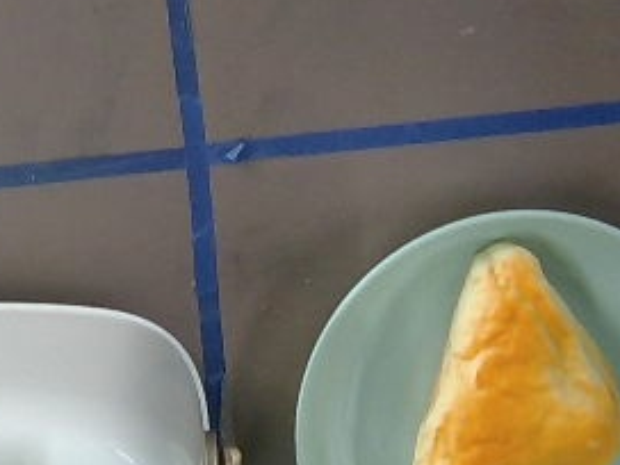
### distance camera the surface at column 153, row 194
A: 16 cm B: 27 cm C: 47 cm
C

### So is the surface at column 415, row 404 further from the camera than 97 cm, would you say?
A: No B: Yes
A

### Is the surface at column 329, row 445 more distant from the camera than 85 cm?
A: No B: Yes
A

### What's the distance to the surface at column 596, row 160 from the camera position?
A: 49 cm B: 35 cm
A

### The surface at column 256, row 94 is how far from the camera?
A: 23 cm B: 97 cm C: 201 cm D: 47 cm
D

